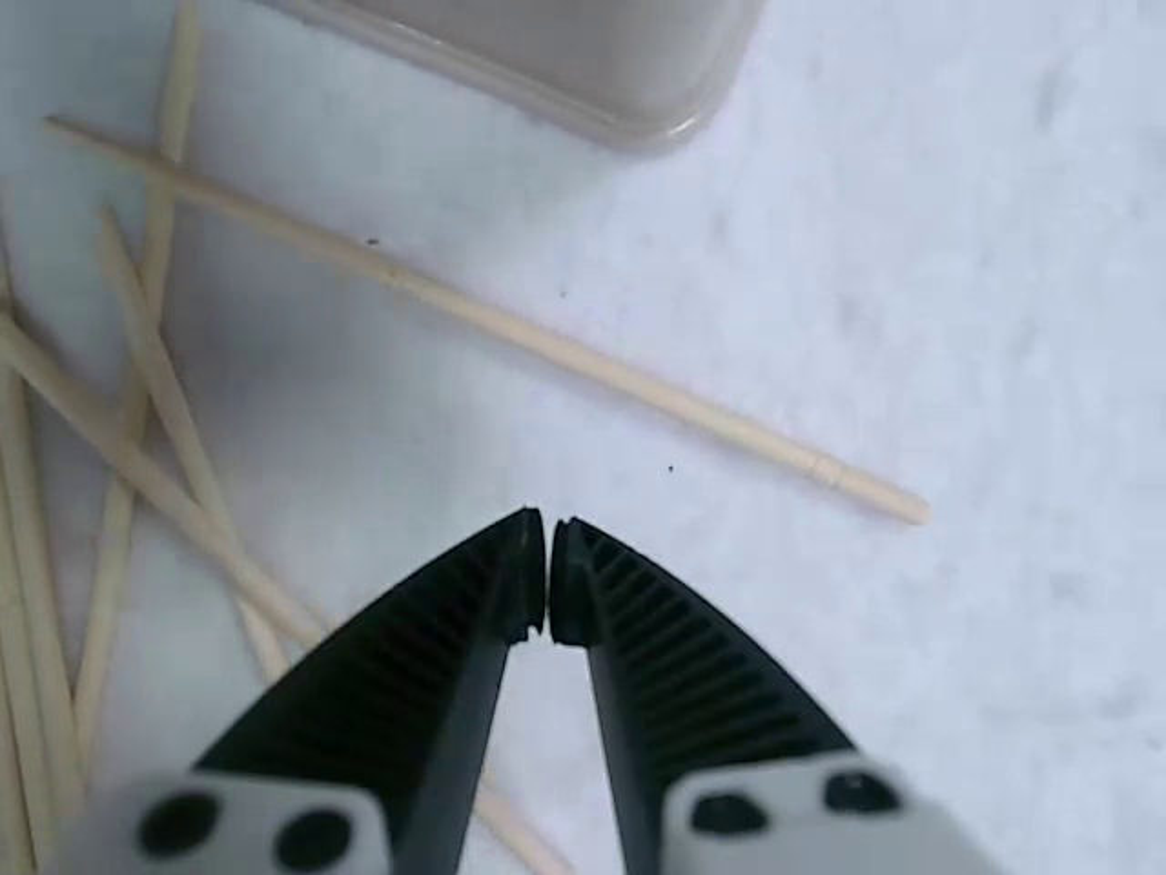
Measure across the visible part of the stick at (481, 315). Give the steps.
True size: about 20.1 cm
Edge pixels: (46, 121), (928, 515)
Size in pixels = sqrt((928 - 46)^2 + (515 - 121)^2) = 966 px
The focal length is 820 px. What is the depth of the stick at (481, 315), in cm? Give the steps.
Depth = focal length * true size / size in pixels = 820 * 20.1 / 966 = 17.1 cm
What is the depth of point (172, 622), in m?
0.177
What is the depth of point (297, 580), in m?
0.175
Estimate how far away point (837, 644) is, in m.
0.171
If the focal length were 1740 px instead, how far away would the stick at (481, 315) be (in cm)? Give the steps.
Depth = focal length * true size / size in pixels = 1740 * 20.1 / 966 = 36.2 cm
